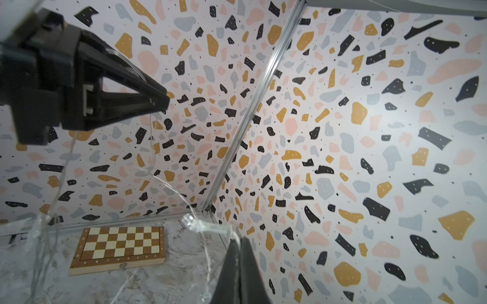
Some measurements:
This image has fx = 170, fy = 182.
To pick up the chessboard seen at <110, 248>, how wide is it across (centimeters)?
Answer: Roughly 12.7 cm
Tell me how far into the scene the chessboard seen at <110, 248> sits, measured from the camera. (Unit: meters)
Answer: Roughly 0.523 m
